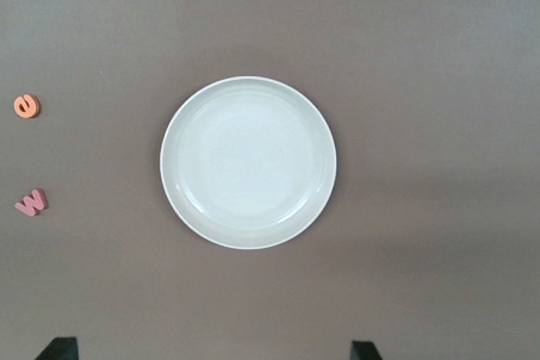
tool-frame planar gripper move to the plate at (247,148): Right: 1 cm, up: 6 cm.
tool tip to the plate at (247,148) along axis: 38 cm.
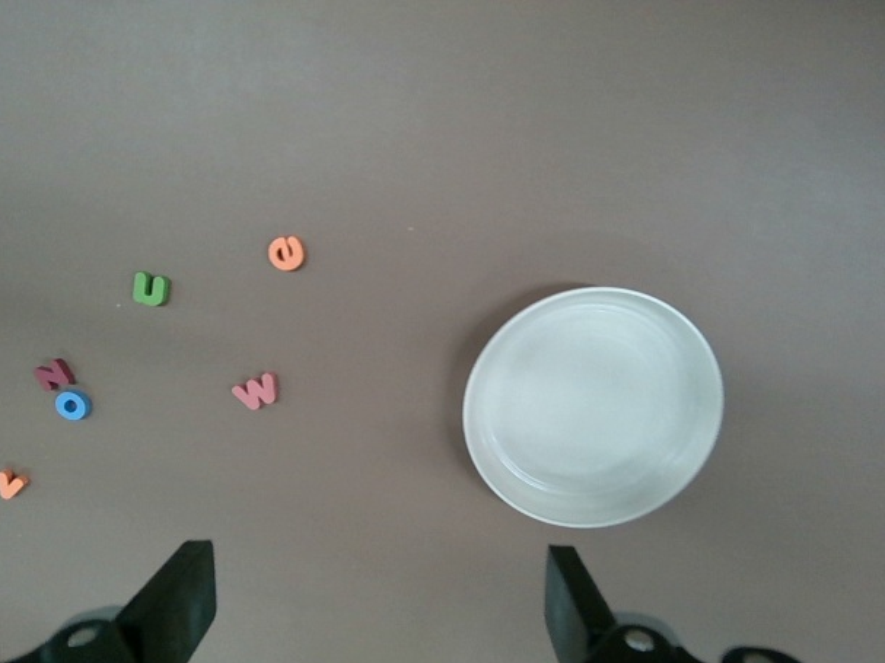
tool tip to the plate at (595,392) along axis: 29 cm.
